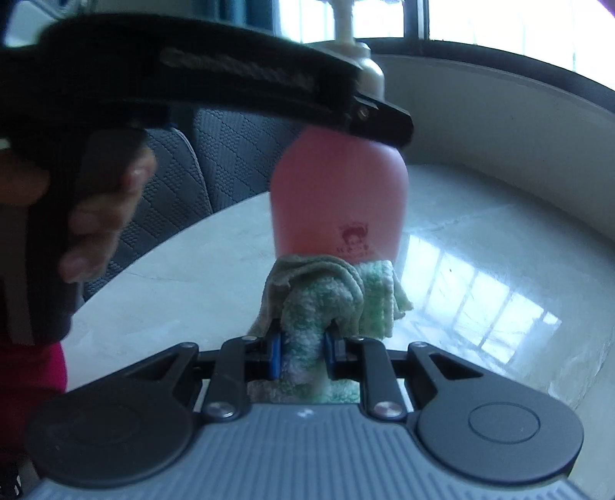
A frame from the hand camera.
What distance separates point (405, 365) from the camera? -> 0.091 m
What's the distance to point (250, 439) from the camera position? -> 0.051 m
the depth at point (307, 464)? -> 0.045 m
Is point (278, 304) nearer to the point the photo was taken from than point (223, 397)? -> no
